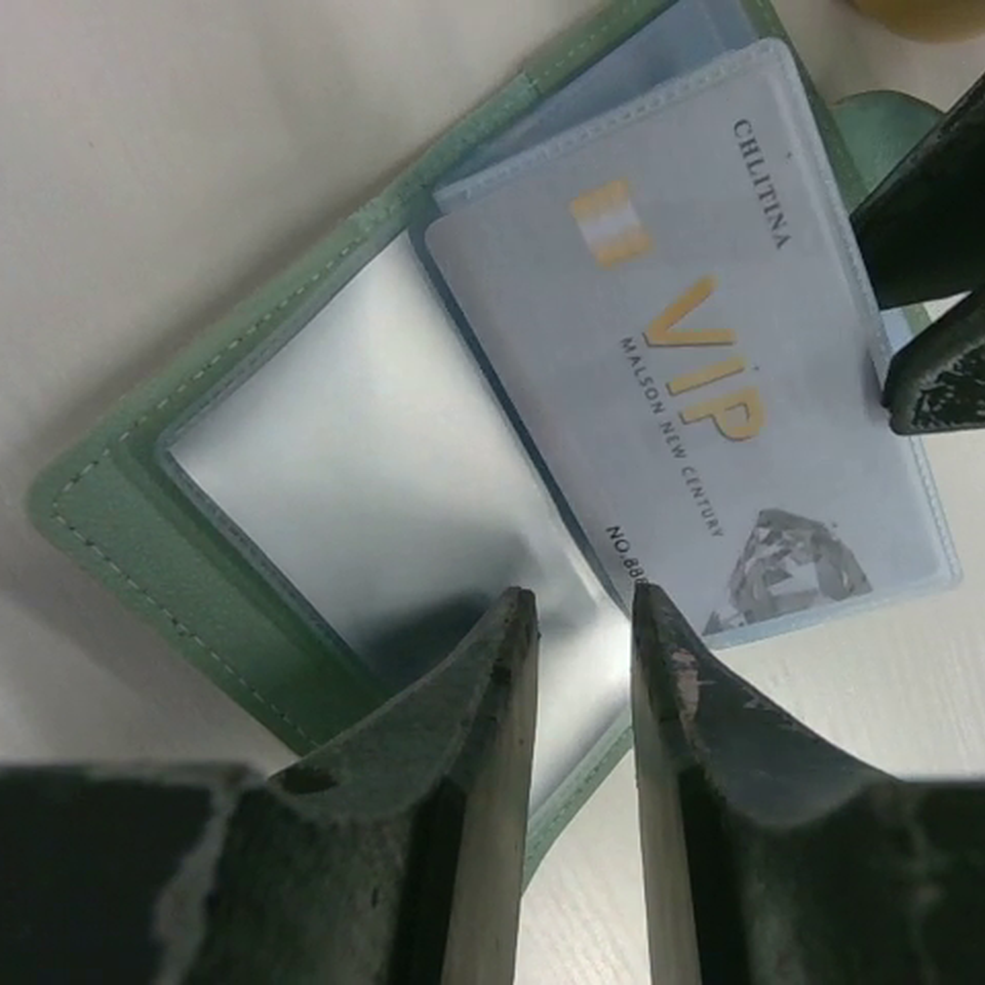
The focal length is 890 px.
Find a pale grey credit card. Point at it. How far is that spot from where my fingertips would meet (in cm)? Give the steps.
Where the fingertips would meet: pixel (581, 606), depth ≈ 14.9 cm
Pale grey credit card: pixel (647, 261), depth ≈ 12.7 cm
Forward = object depth − fingertip depth = 12.7 − 14.9 = -2.2 cm
Right of the fingertips ≈ 1.0 cm
Down from the fingertips ≈ -5.2 cm
Distance = √(forward² + right² + down²) = √((-2.2)² + 1.0² + (-5.2)²) = 5.7 cm
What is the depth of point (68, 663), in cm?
11.9
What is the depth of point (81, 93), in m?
0.116
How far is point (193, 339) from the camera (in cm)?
12.5
